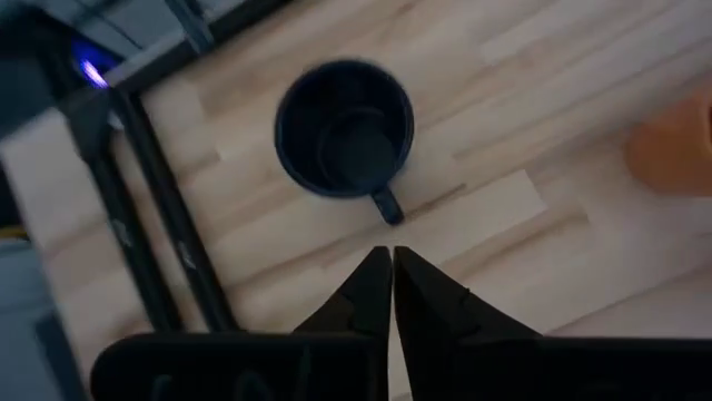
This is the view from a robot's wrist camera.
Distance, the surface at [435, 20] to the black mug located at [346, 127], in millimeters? 133
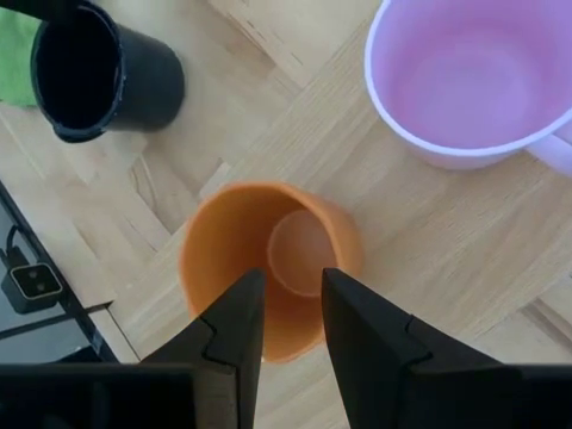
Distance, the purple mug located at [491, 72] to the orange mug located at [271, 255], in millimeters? 174
